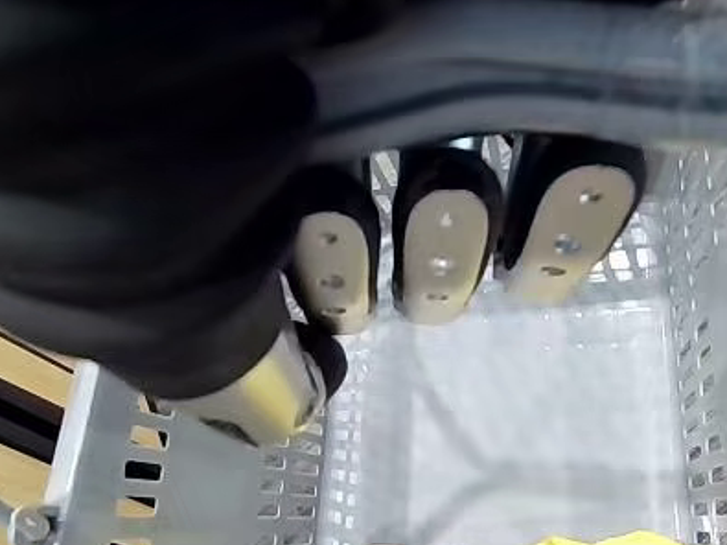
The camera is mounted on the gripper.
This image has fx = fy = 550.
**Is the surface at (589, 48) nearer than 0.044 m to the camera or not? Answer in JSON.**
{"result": false}

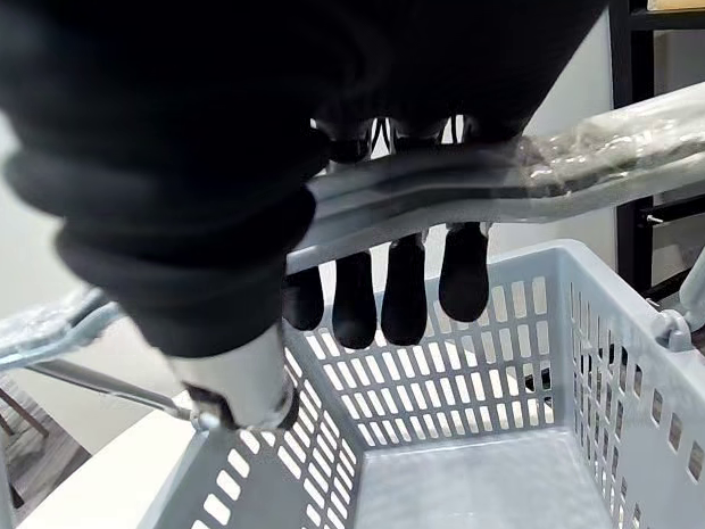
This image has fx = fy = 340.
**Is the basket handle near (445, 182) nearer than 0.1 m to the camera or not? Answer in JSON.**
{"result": true}

